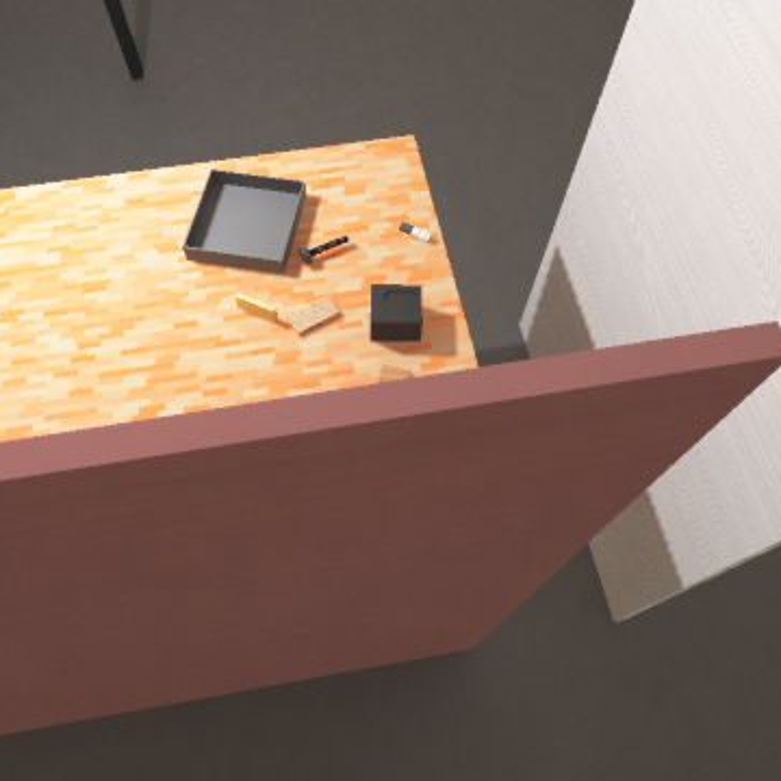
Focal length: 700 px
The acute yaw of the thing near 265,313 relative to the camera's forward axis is 69 deg.
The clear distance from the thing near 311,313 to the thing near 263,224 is 2.8 in.
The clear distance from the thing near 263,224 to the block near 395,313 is 5.5 in.
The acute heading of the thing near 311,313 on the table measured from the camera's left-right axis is 33 deg.
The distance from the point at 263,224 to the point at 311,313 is 7.3 in.
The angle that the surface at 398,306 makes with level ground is 5 deg.
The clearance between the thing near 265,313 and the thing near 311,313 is 0.5 in.
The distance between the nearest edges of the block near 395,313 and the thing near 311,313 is 1.7 in.
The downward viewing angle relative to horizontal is 63 deg.
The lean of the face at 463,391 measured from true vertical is 90 deg.
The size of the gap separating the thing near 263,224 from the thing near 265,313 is 2.4 in.
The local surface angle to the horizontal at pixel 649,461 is 90 deg.
